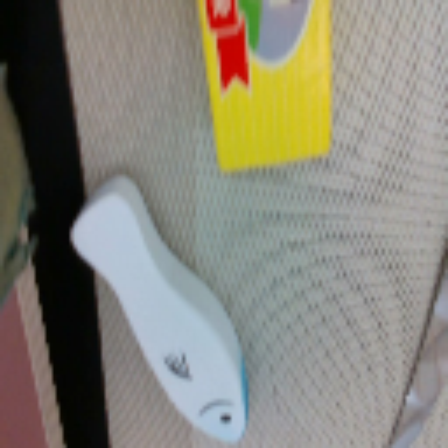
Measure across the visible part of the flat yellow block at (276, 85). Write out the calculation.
Actual size ~ 3.4 cm
Edge pixels: (211, 85), (330, 85)
Apparent size = 330 - 211 = 119 px
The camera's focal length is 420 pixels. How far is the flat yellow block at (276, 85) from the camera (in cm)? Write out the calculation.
Depth = focal length * actual size / apparent size = 420 * 3.4 / 119 = 12.0 cm
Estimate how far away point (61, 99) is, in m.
0.154
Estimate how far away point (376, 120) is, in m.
0.143
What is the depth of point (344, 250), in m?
0.163
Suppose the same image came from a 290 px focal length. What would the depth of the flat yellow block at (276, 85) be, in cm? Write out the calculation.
Depth = focal length * actual size / apparent size = 290 * 3.4 / 119 = 8.3 cm
